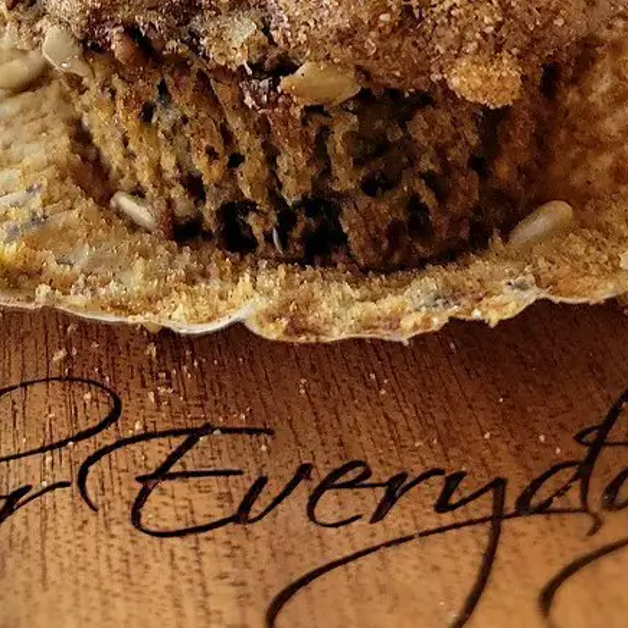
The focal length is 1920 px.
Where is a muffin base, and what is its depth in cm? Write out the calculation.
Pixel: (313, 163)
Opposite edges: (84, 128), (533, 189)
Apparent span = sqrt((533 - 84)^2 + (189 - 128)^2) = 453 px
Actual span ≈ 5.6 cm
Distance from the camera = focal length * actual span / apparent span = 1920 * 5.6 / 453 = 23.7 cm
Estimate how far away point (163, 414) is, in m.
0.222
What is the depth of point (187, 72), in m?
0.235
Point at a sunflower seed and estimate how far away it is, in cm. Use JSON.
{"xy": [321, 84], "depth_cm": 22.2}
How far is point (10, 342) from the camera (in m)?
0.232
